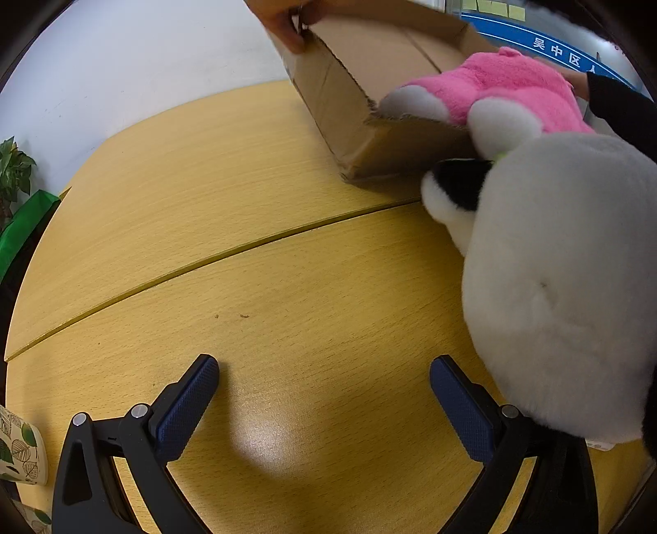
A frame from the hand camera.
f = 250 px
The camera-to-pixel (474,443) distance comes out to 63mm.
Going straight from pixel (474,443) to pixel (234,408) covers 103mm.
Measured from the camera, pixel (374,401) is 111mm away.
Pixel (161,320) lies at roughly 118mm from the camera.
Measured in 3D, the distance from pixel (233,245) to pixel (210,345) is 60mm.
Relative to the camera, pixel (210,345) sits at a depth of 116mm.
